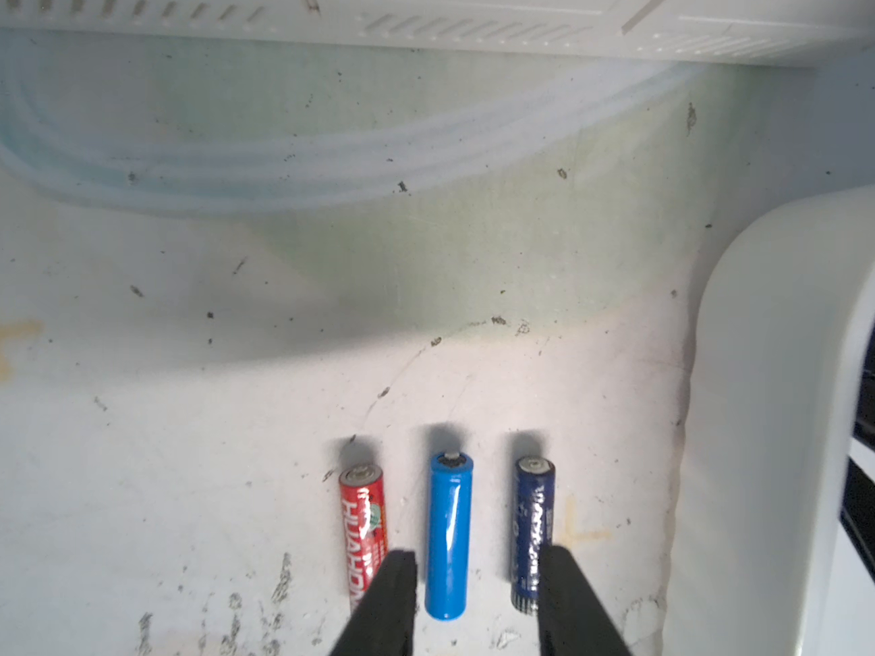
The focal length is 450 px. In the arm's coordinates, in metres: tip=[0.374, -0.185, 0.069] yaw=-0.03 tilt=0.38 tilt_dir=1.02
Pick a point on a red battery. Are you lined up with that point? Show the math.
Red battery: at (362, 480)
Going straight down, the gripper lands at: (444, 432)
Offset right in the picture ≈ -0.026 m
Offset up in the picture ≈ -0.008 m
Picture right, in the arm's axes = (cos(yaw), sin(yaw)) = (cos(-0.03), sin(-0.03)) = (1.000, -0.030)
Picture up, in the arm's axes = (-sin(yaw), cos(yaw)) = (0.030, 1.000)
Move = offset right × picture right + offset up × picture up = -0.026 × (1.000, -0.030) + (-0.008) × (0.030, 1.000) = (-0.026, -0.007) m
Goal = tip + move = (0.374, -0.185) + (-0.026, -0.007) = (0.348, -0.192) m
Length of the move = √((-0.026)² + (-0.007)²) = 0.027 m
Lined up (within 0.02 m)? 0.027 ≥ 0.02, so no
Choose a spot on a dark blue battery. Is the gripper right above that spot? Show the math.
Dark blue battery: at (533, 509)
Going straight down, the gripper lands at: (444, 432)
Offset right in the picture ≈ 0.027 m
Offset up in the picture ≈ -0.021 m
Picture right, in the arm's axes = (cos(yaw), sin(yaw)) = (cos(-0.03), sin(-0.03)) = (1.000, -0.030)
Picture up, in the arm's axes = (-sin(yaw), cos(yaw)) = (0.030, 1.000)
Move = offset right × picture right + offset up × picture up = 0.027 × (1.000, -0.030) + (-0.021) × (0.030, 1.000) = (0.026, -0.022) m
Goal = tip + move = (0.374, -0.185) + (0.026, -0.022) = (0.400, -0.207) m
Length of the move = √(0.026² + (-0.022)²) = 0.034 m
Lined up (within 0.02 m)? 0.034 ≥ 0.02, so no
